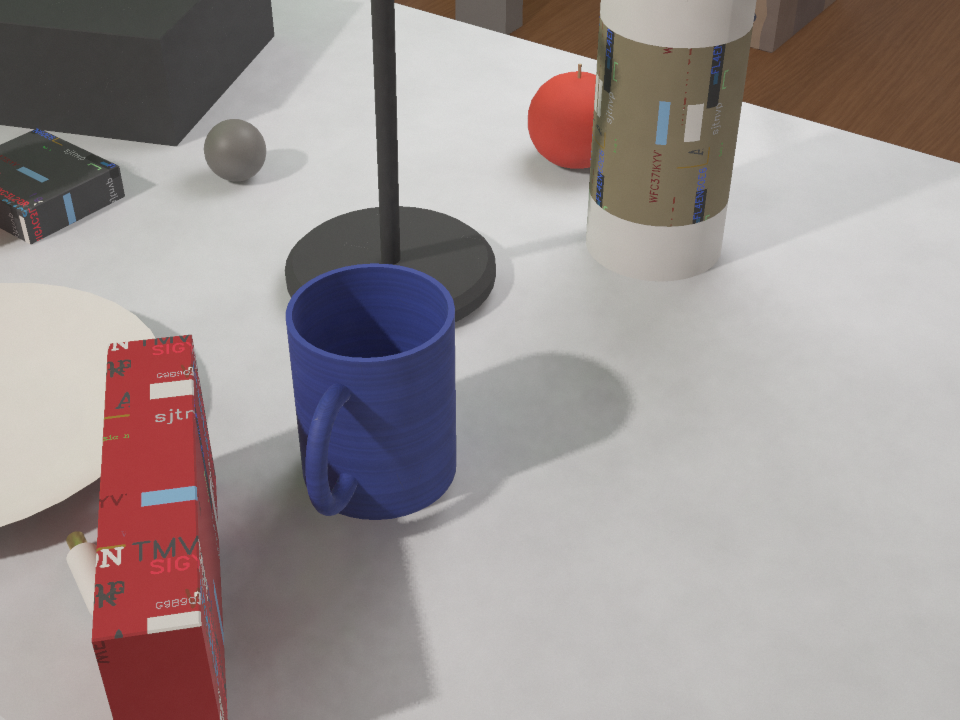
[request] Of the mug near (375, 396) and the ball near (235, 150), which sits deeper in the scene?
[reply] the ball
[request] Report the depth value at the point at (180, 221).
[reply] around 85.3 cm
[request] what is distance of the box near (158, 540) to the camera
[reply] around 49.5 cm
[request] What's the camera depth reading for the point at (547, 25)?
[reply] around 321.0 cm
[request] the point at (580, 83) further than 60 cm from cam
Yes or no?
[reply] yes
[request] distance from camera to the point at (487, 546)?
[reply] around 61.9 cm
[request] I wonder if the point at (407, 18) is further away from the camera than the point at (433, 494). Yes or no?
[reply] yes
